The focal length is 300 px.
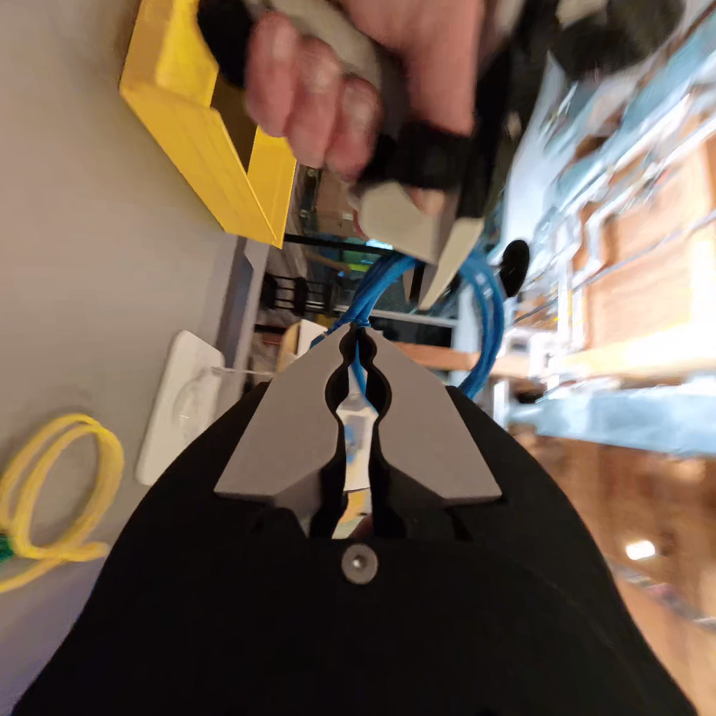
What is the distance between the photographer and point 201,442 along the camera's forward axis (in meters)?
0.075

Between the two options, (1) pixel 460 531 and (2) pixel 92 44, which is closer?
(1) pixel 460 531

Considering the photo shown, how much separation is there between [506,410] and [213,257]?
3.266 meters

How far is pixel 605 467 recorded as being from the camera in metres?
2.890

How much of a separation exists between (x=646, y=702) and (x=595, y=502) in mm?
3776

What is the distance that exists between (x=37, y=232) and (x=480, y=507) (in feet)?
1.193

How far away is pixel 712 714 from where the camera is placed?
6.241 ft

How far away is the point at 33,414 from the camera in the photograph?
25.9 cm

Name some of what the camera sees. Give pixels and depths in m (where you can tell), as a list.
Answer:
- grey table [77, 271]: 0.282 m
- yellow cord [58, 492]
- little tie [362, 322]
- yellow bin [186, 128]: 0.321 m

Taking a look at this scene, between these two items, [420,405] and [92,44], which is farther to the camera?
[92,44]

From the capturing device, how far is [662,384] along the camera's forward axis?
2.263m

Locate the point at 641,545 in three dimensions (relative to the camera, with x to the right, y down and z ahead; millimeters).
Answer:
(2264, 1493, 2398)

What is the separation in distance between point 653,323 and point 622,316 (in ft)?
1.104

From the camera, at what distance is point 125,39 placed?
11.67 inches

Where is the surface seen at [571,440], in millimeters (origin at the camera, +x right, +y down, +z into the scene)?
(2094, 812, 2941)

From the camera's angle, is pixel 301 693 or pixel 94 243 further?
pixel 94 243

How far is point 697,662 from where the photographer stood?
2.011 metres

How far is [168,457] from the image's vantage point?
45.9cm
